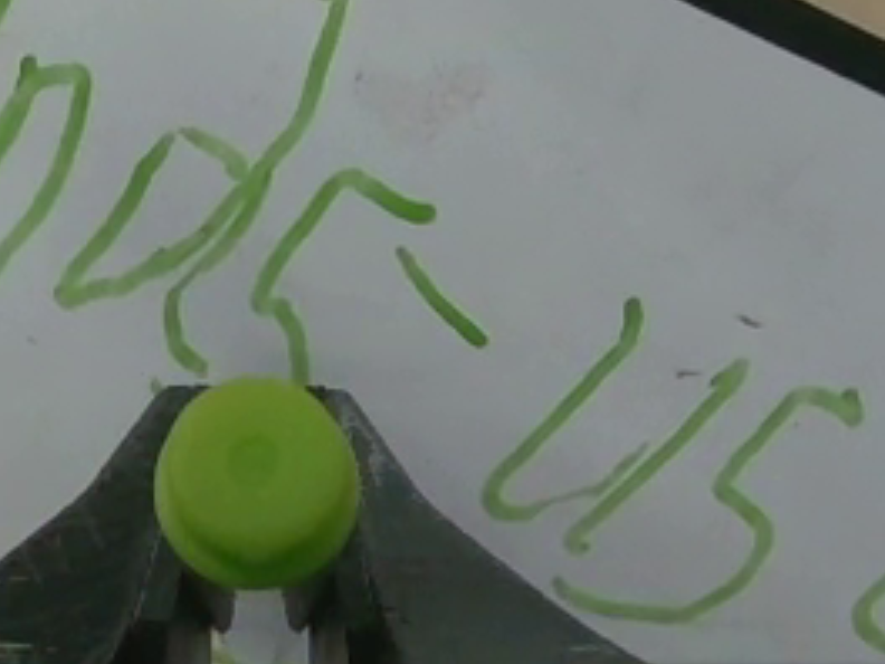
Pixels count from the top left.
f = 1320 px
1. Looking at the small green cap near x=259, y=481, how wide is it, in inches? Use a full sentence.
The width across the small green cap near x=259, y=481 works out to 0.6 in.
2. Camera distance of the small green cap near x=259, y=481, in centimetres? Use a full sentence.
The small green cap near x=259, y=481 has a depth from the camera of 10.1 cm.
